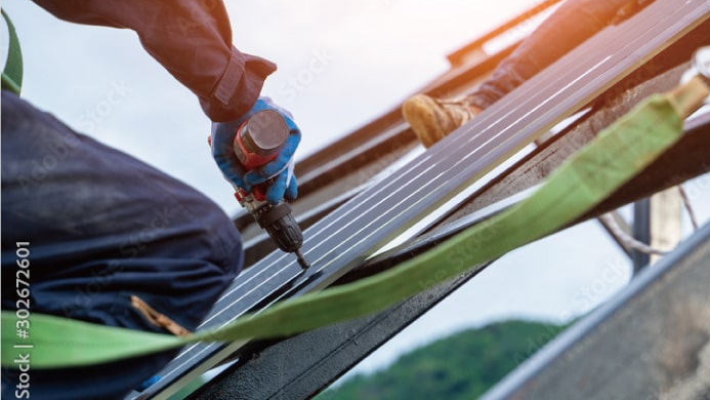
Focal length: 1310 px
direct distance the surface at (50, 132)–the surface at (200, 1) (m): 0.28
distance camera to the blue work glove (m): 1.65
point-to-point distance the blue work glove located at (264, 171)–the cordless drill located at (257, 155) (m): 0.03
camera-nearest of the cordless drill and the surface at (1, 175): surface at (1, 175)
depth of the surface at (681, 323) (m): 1.18
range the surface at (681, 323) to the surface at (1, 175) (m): 0.73
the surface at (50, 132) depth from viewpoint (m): 1.44
